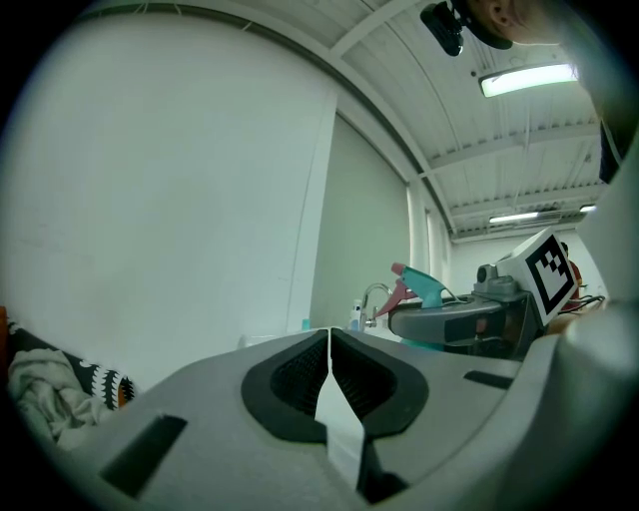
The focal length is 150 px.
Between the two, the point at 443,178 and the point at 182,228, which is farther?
the point at 443,178

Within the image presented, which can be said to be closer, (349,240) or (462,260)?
(349,240)

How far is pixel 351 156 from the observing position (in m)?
1.17

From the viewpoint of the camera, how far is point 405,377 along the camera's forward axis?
0.169ft

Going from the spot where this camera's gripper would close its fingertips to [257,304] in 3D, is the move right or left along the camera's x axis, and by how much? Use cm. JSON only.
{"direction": "left", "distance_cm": 22.4}

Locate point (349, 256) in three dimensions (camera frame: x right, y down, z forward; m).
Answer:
(0.191, 0.011, 1.027)

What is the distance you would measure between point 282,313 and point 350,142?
148.6cm

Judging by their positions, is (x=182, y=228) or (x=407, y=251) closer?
(x=182, y=228)

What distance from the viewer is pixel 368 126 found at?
4.098 feet

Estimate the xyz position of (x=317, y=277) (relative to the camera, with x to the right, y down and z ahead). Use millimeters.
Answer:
(-29, 127, 836)

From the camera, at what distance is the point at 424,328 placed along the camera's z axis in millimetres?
112

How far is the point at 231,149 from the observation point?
1.419 ft

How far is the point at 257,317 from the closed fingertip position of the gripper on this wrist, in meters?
0.44

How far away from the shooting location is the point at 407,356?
0.06 meters

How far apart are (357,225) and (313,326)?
78.0 cm

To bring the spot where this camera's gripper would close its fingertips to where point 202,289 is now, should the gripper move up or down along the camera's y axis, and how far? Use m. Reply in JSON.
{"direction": "down", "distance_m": 0.047}

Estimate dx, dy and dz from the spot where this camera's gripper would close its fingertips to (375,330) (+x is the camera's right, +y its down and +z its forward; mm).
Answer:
(281, 355, 630)

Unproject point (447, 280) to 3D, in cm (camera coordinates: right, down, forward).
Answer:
(287.5, 58.6, 284.9)

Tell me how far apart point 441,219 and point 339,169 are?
133.38 inches

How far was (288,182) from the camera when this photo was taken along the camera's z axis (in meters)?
0.57

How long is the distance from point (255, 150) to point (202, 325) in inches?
25.24

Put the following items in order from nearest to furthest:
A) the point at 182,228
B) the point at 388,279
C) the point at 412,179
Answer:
the point at 182,228, the point at 388,279, the point at 412,179

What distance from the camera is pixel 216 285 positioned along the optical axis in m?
0.39

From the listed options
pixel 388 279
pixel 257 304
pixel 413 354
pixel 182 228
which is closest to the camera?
pixel 413 354

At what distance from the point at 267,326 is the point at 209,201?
45.6 cm

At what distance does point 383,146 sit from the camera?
1.46 meters

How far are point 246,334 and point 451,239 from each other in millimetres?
5418
